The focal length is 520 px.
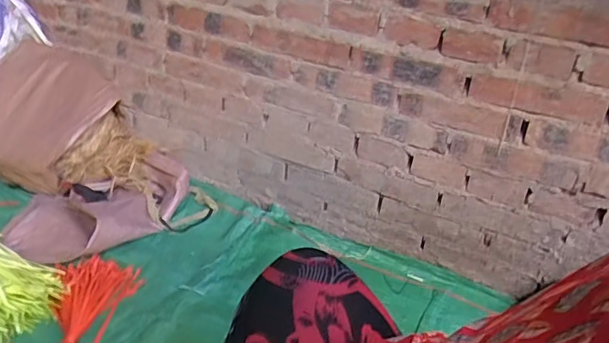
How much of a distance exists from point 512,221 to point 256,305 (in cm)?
74.7

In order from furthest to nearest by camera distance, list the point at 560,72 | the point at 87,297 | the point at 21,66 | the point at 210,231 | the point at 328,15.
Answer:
the point at 21,66
the point at 210,231
the point at 328,15
the point at 87,297
the point at 560,72

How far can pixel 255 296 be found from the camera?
509 millimetres

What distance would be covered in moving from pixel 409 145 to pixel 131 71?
84.5 cm

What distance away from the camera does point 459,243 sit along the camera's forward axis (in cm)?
115.9

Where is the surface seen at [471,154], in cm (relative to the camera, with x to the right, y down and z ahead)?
(34.1, -3.4, 106.3)

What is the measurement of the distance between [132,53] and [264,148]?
0.474 metres

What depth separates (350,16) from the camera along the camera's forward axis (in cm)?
112.6

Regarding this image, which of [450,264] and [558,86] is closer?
[558,86]

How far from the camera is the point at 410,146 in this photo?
3.746ft

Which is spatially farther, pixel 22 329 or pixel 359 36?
pixel 359 36

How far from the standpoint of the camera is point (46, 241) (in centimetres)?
117.8

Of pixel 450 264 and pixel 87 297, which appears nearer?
pixel 87 297

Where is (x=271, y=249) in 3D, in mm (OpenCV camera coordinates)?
(-81, 192, 1283)

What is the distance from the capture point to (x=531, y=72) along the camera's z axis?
94.0cm

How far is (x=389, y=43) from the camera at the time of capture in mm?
1102

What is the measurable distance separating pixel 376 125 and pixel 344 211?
252 millimetres

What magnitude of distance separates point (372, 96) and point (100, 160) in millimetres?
757

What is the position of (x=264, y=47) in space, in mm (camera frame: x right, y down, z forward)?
(-96, -299, 1270)

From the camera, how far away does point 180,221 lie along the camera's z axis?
139.5cm

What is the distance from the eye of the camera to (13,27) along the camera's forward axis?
1545 mm

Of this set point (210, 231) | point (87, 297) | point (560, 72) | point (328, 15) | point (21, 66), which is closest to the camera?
point (560, 72)

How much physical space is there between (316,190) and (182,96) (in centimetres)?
46.1
